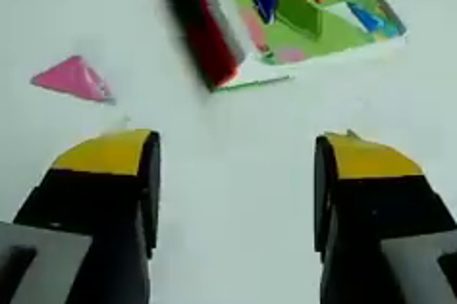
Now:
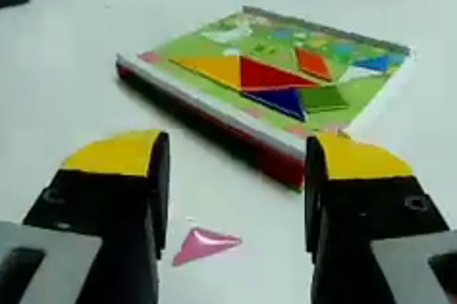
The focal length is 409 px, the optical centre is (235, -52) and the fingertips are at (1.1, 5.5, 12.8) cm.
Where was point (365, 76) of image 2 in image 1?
[351, 23]
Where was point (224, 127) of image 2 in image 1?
out of view
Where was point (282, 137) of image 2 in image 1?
[235, 24]
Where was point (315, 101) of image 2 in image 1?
[289, 10]
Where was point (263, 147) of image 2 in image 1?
[211, 24]
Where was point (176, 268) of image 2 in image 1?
[33, 88]
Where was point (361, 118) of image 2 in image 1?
[319, 62]
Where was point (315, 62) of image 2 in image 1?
out of view
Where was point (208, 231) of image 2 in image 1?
[89, 69]
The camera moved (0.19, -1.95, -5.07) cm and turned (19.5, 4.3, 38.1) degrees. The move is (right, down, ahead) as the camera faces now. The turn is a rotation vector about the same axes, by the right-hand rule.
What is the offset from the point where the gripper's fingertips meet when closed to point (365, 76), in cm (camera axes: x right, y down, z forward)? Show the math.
In image 1: (351, 23)
Lens distortion: too large to triangulate
Estimated depth: about 31.6 cm
Right of the camera: about 10.8 cm
Down from the camera: about 10.6 cm
Offset = (right, down, depth) - fingertips = (10.8, 10.6, 31.6) - (1.1, 5.5, 12.8) = (9.7, 5.1, 18.8) cm
Would closing now pinch that exact spot? no
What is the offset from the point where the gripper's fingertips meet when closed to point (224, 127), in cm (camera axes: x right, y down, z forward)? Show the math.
In image 1: out of view, so can't triangulate
Estimated depth: about 26.8 cm
Right of the camera: about -0.8 cm
Down from the camera: about 12.7 cm
Offset = (right, down, depth) - fingertips = (-0.8, 12.7, 26.8) - (1.1, 5.5, 12.8) = (-1.9, 7.2, 14.0) cm
Would closing now pinch that exact spot? no
